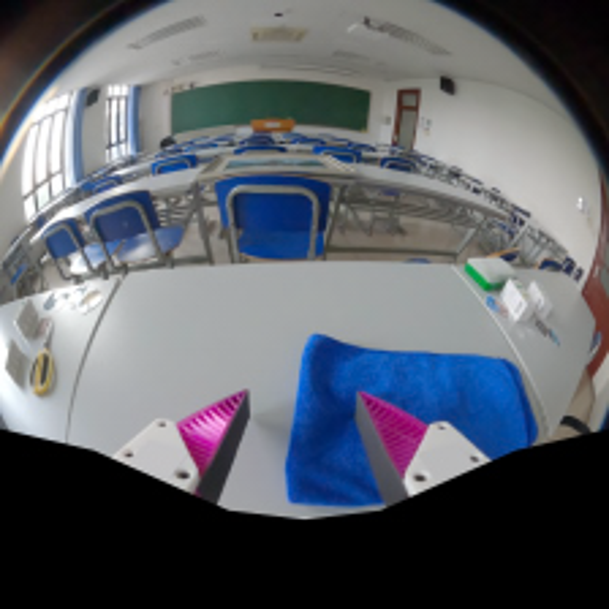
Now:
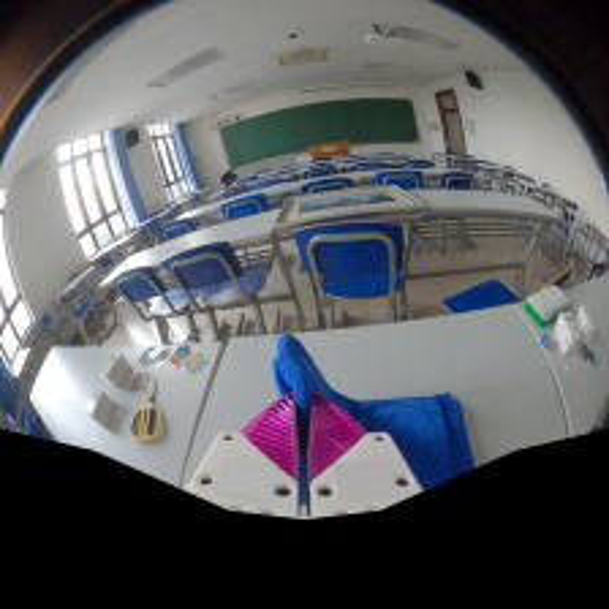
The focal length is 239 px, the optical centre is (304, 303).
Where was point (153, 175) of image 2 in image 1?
[99, 136]
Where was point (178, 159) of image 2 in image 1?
[125, 121]
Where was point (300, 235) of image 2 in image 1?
[221, 185]
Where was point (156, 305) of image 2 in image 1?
[75, 264]
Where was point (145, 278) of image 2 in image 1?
[67, 230]
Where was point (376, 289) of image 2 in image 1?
[295, 251]
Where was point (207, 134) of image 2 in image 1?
[159, 98]
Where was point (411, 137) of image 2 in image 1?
[359, 126]
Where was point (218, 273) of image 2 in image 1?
[135, 224]
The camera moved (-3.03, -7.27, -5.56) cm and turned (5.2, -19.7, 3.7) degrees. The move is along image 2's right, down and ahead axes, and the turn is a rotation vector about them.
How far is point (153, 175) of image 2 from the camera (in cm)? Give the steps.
Same point in image 1: (99, 136)
Lens distortion: too large to triangulate
Depth by eye ~ 382.6 cm
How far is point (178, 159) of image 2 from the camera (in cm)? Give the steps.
Same point in image 1: (125, 121)
Lens distortion: too large to triangulate
Depth by eye ~ 498.4 cm
